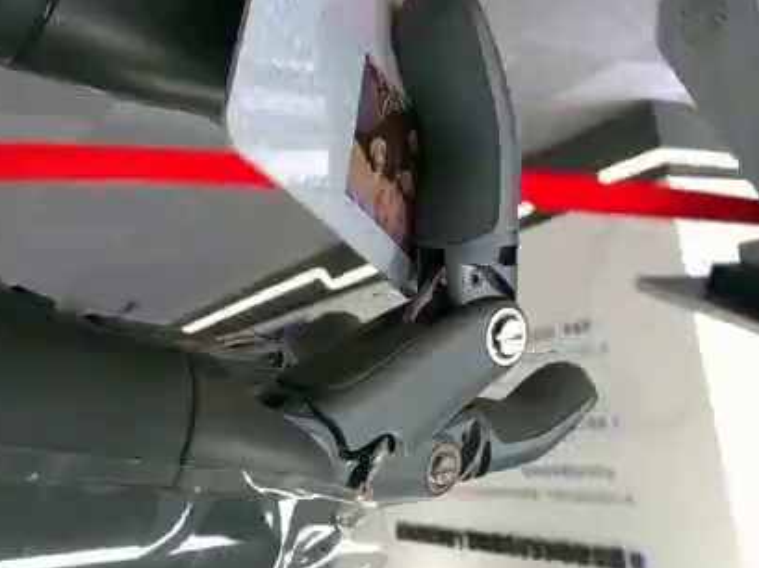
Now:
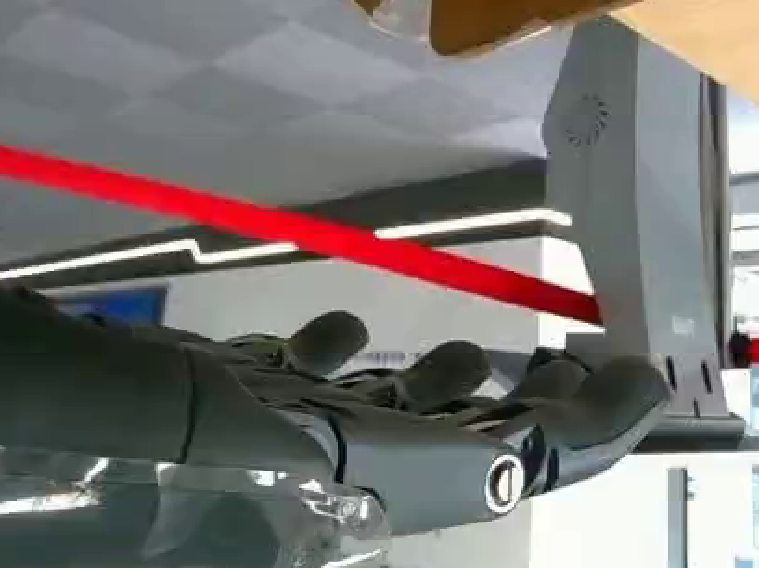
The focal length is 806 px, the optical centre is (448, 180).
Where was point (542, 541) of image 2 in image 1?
[738, 478]
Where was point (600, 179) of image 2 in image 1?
[733, 72]
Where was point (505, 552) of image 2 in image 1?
[703, 505]
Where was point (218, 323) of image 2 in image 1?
hidden
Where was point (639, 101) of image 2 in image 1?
out of view
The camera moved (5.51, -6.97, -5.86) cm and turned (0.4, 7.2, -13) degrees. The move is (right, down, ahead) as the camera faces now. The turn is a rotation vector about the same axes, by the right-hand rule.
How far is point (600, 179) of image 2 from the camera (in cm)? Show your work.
Same point in image 1: (733, 72)
Lens distortion: small
Corrected for the turn = (733, 72) rotated by (-0.4, -7.2, 13) degrees = (639, 135)
Disparity in y = 135 − 179 = -44 px
Pixels from centre = 135 − 180 = -45 px
Depth = (focal length × move down − pixels from centre × move ahead) / disparity = (806 × (-6.97) − (-45) × (-5.86)) / (-44) = (-5617.82 − 263.7) / (-44) = -5881.52 / (-44) = 133.7 cm
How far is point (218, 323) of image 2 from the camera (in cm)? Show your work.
Same point in image 1: hidden, so can't triangulate
Depth by eye ≈ 520.2 cm
